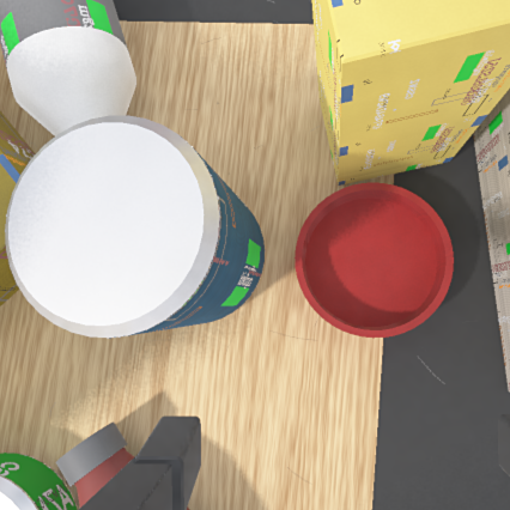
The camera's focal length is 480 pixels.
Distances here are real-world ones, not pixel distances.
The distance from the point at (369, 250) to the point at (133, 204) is 134mm.
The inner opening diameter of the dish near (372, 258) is 68mm.
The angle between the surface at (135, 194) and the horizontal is 0 degrees.
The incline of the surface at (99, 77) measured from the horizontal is 55 degrees.
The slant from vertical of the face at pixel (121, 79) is 10 degrees.
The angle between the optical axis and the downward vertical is 11 degrees.
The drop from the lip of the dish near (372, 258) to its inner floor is 17mm.
